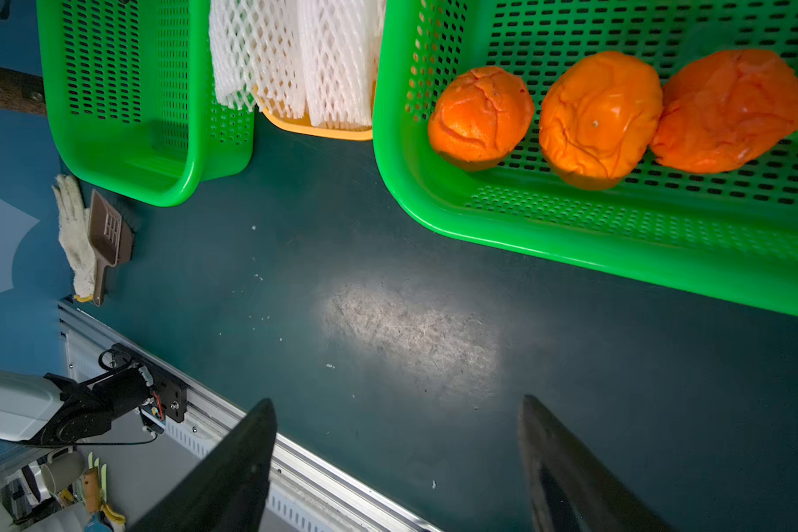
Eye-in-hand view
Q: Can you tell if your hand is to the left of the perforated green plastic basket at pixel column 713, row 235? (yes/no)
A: yes
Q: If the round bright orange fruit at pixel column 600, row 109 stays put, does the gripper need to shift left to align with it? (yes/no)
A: no
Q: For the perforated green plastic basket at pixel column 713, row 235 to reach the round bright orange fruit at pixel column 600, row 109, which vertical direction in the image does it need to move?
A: up
